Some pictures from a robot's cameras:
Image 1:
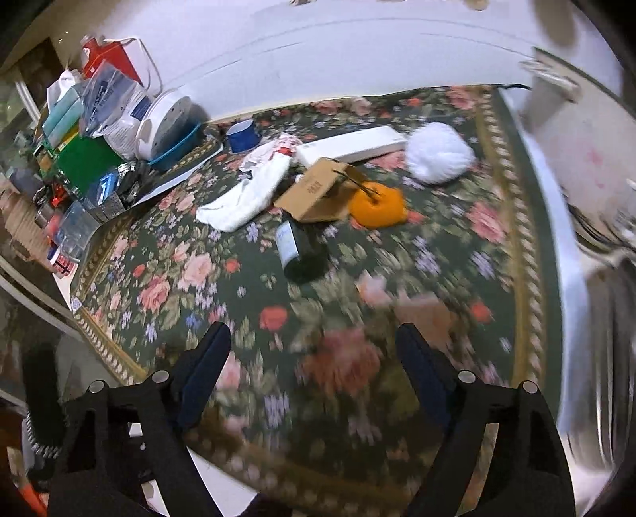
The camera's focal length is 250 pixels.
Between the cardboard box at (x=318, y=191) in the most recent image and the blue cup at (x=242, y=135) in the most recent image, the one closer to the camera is the cardboard box.
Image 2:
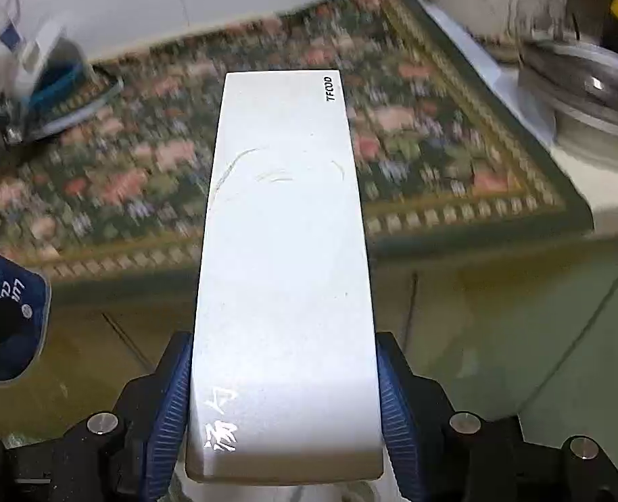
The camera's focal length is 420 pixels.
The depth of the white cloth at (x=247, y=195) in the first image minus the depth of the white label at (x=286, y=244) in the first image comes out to 0.090 m.
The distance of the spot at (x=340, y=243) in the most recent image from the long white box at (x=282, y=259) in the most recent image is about 0.019 m.
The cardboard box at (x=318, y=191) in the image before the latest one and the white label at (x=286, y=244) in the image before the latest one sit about 0.060 m from each other.
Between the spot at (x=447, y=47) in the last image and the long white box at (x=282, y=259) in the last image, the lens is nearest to the long white box at (x=282, y=259) in the last image.
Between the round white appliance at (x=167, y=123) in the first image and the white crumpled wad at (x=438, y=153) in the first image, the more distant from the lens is the round white appliance.
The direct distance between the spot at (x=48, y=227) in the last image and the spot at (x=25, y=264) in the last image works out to 0.055 m.
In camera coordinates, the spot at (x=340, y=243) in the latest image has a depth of 0.130 m.
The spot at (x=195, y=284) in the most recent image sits 0.337 m from the camera.
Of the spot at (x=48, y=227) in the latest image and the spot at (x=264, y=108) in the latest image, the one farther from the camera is the spot at (x=48, y=227) in the latest image.
